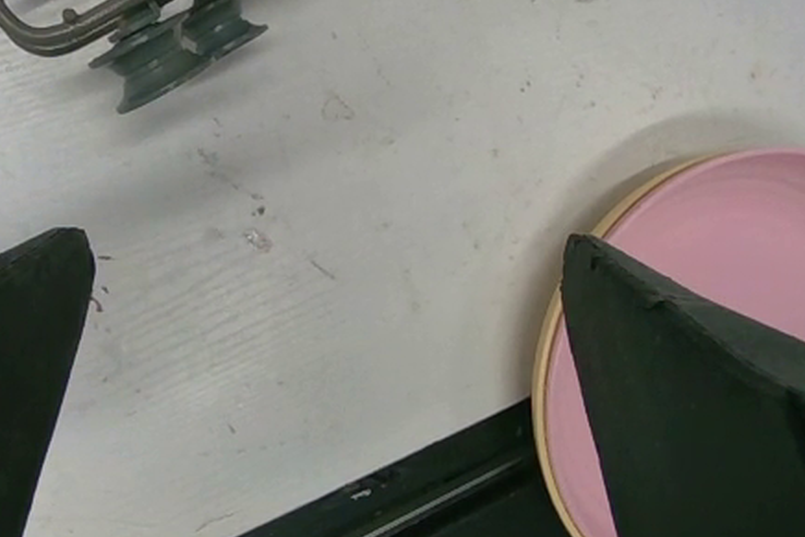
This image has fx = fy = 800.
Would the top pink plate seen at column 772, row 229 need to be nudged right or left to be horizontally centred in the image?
left
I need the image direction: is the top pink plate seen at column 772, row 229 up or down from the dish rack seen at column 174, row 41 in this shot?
down
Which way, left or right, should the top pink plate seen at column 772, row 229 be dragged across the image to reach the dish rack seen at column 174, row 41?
left
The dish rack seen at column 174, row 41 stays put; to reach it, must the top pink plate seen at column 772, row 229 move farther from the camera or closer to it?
closer
